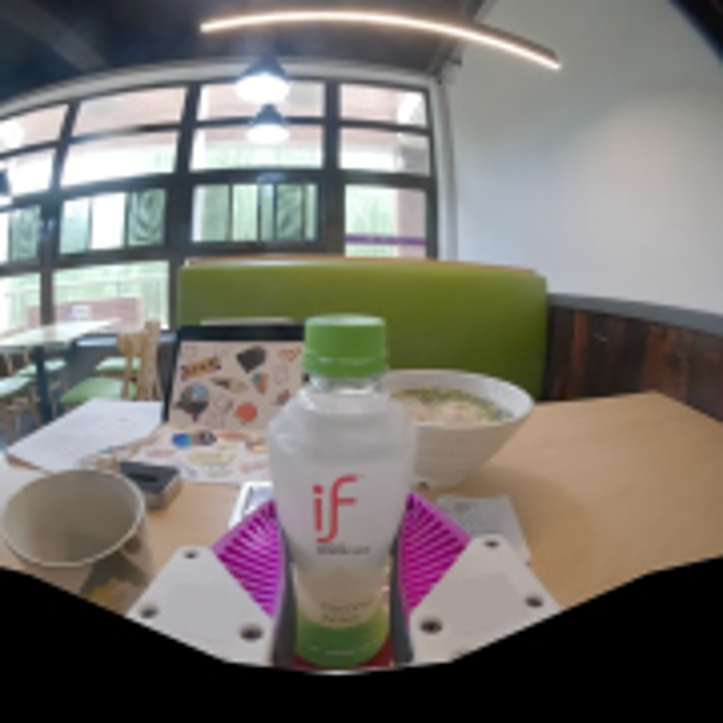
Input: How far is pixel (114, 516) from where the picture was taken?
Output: Approximately 18.0cm.
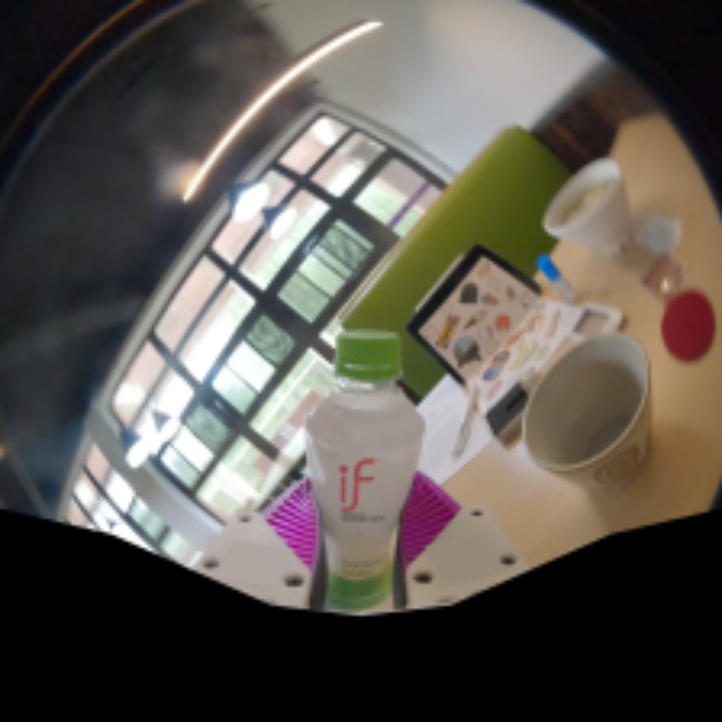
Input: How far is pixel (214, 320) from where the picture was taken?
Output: Approximately 303.0cm.
